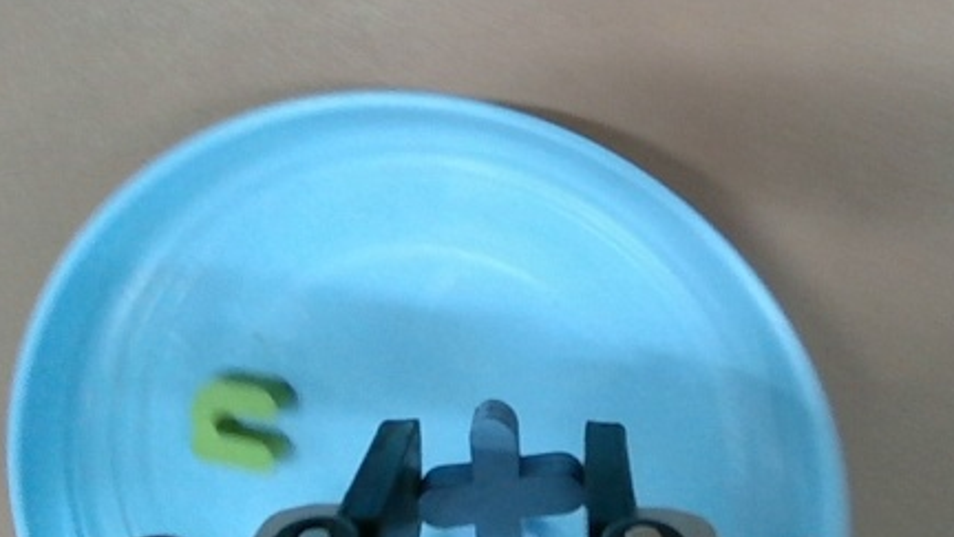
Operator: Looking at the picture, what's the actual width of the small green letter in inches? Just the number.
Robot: 0.8
